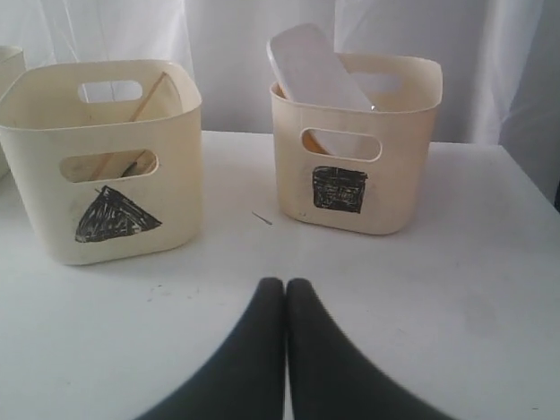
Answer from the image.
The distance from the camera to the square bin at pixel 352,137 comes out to 44.3 cm.
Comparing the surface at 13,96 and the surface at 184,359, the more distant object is the surface at 13,96.
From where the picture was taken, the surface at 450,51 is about 70.6 cm away.
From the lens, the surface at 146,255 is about 44.5 cm away.
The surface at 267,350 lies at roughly 8.5 cm from the camera.
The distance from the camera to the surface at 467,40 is 69.4 cm.
